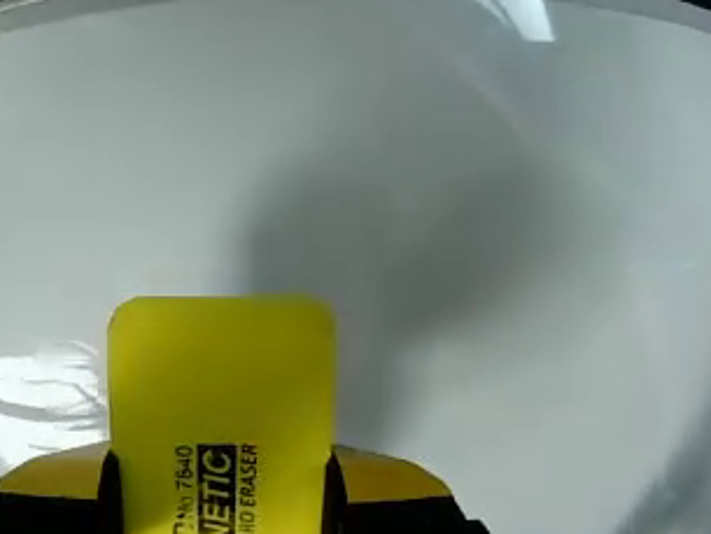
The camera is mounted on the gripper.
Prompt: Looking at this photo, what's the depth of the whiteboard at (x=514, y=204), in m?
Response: 0.196 m

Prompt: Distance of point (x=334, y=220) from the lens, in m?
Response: 0.180 m

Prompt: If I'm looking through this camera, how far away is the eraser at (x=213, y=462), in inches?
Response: 3.5 in

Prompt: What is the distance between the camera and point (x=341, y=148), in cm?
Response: 17.9 cm

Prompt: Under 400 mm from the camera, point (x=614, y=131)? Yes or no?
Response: Yes

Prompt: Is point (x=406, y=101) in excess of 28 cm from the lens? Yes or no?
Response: No

